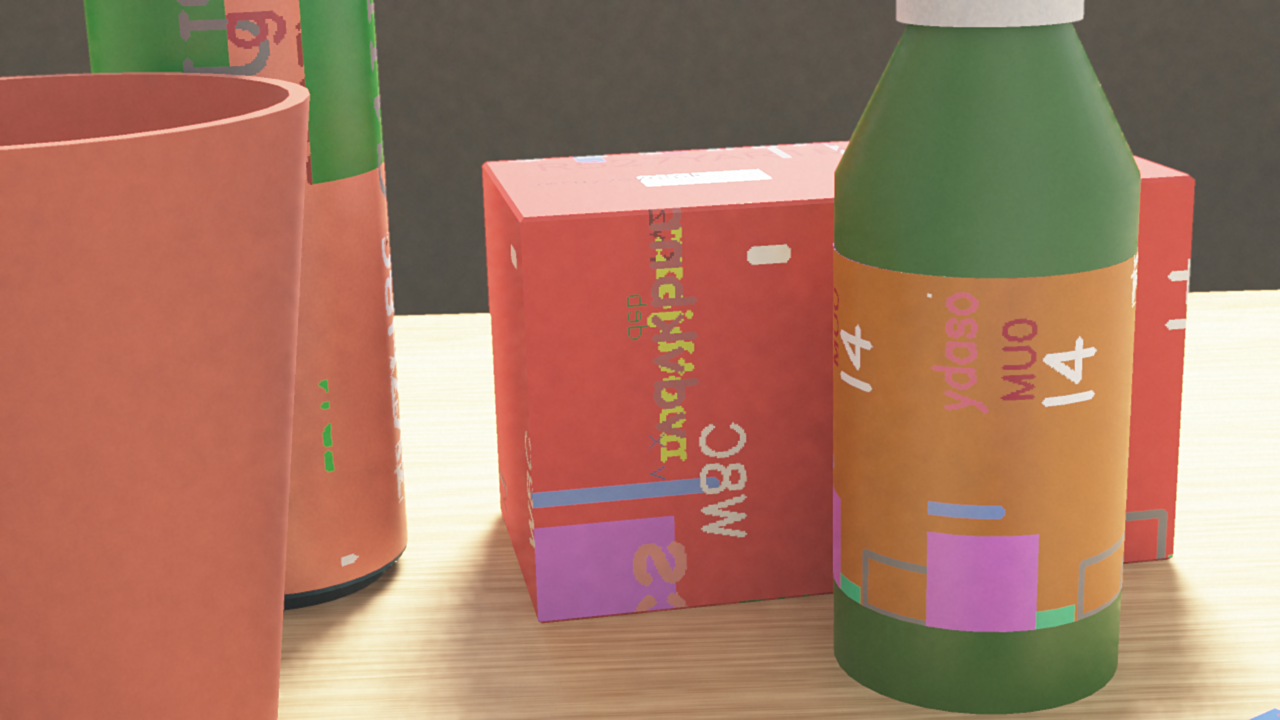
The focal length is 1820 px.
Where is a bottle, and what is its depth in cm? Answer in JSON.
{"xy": [983, 365], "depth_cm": 28.7}
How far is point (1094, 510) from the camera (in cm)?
29.9
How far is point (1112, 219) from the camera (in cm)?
28.7
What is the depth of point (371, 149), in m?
0.345
